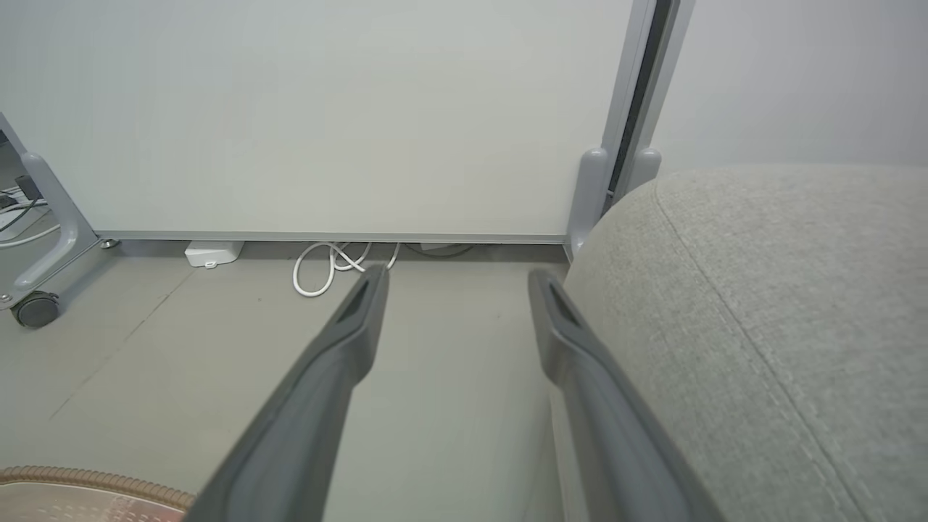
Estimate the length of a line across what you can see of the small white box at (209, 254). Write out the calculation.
Physical size ≈ 10.0 cm
Edge pixels: (185, 254), (238, 254)
Apparent size = 238 − 185 = 53 px
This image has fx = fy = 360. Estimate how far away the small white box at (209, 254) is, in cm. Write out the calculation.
Depth = focal length × physical size ÷ apparent size = 360 × 10.0 ÷ 53 = 67.9 cm
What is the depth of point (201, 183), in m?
0.600
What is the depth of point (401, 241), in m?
0.661
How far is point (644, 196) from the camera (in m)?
0.260
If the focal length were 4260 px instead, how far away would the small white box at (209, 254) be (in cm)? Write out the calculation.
Depth = focal length × physical size ÷ apparent size = 4260 × 10.0 ÷ 53 = 803.8 cm
